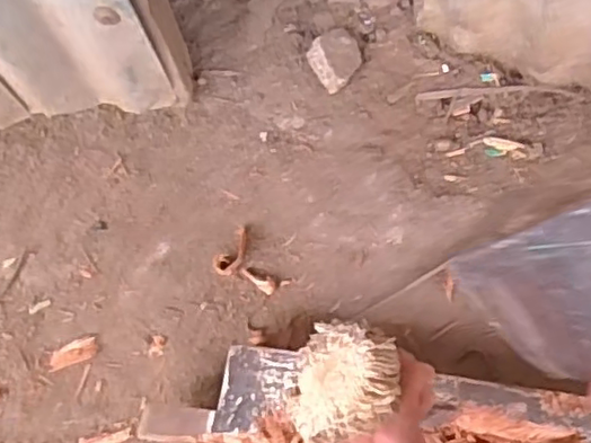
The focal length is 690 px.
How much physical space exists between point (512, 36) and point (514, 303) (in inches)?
19.83

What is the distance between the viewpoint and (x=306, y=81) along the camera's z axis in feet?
2.181

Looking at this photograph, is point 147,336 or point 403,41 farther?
point 403,41

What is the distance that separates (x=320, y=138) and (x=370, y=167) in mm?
55

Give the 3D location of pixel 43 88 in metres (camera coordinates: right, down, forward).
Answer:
(-0.204, -0.109, 0.599)

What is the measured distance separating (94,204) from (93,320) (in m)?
0.104

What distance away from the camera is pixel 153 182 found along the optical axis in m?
0.640

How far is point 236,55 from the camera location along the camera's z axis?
672mm

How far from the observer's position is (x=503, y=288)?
18.6 cm

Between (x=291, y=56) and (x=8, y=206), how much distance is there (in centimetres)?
28.8

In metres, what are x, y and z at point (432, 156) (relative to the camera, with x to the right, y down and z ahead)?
(0.129, -0.061, 0.637)

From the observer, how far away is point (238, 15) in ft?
2.220

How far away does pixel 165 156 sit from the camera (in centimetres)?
64.8

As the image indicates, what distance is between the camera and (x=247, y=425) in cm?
51.2

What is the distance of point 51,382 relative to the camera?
23.46 inches

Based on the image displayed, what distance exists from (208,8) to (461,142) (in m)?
0.273

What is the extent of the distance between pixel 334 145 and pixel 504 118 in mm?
168

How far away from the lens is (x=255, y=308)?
1.948 feet

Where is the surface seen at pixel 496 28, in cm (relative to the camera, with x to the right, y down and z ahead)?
(18.5, -17.7, 62.0)

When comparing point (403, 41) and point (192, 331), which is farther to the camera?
point (403, 41)
